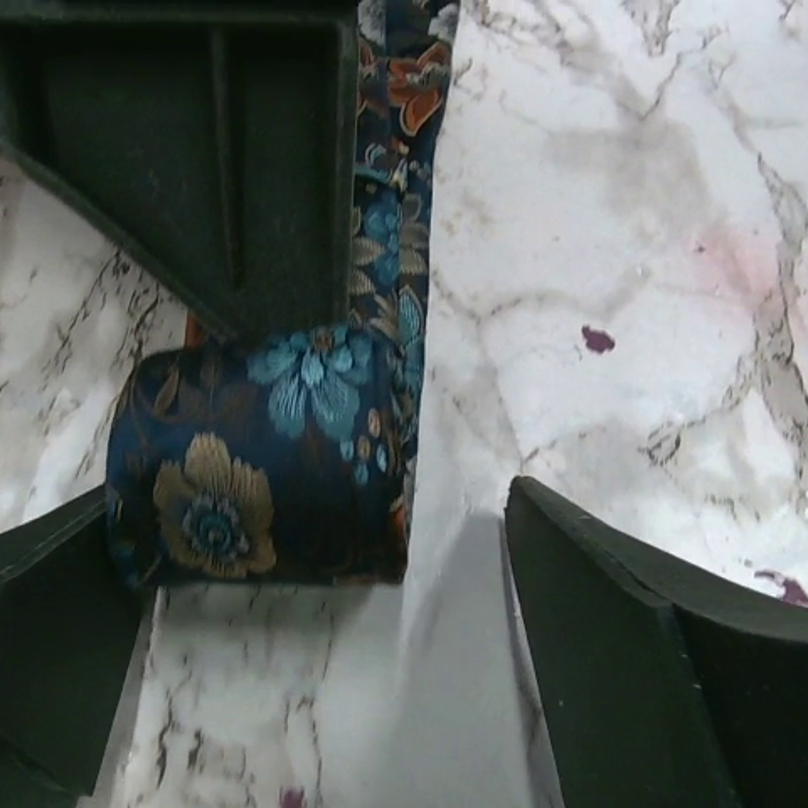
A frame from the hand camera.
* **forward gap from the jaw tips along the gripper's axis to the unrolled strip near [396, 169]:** 0.08 m
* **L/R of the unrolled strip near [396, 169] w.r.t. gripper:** right
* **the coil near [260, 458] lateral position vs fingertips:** left by 0.01 m
